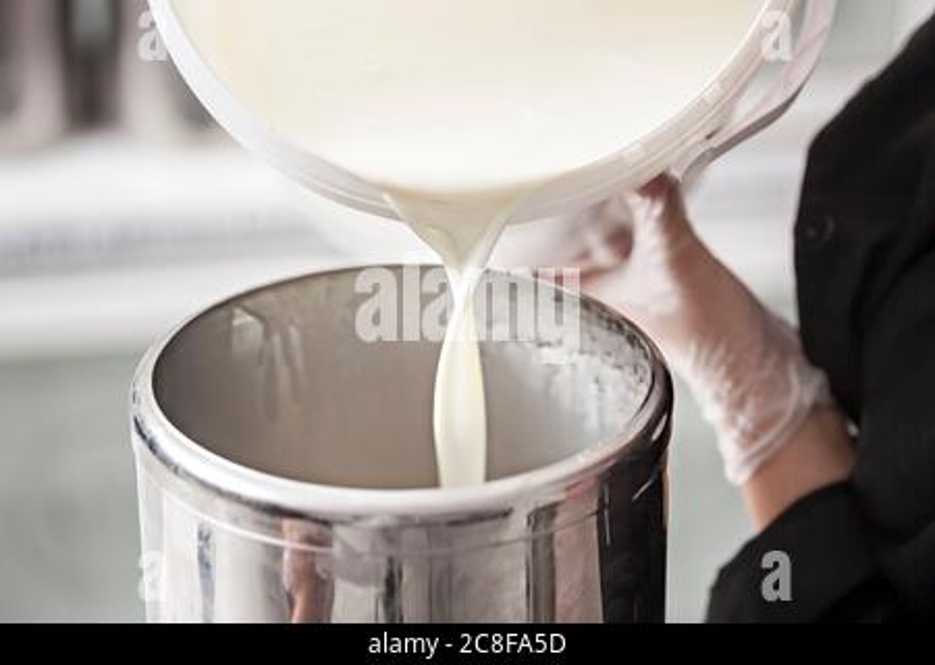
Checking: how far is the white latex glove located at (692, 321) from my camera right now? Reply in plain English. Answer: The camera is separated from the white latex glove located at (692, 321) by 1.365 meters.
